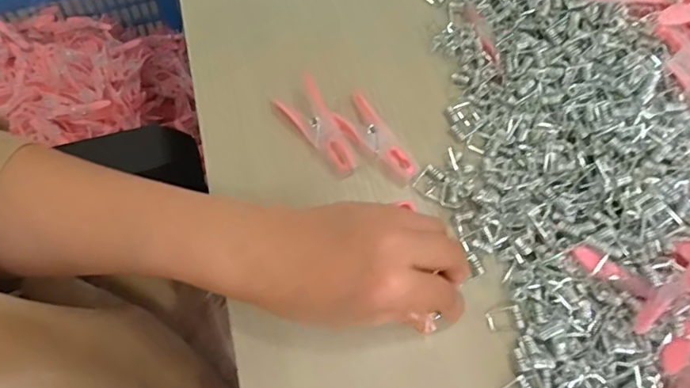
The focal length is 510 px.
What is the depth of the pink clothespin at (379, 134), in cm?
37.1
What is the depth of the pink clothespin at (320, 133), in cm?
36.5
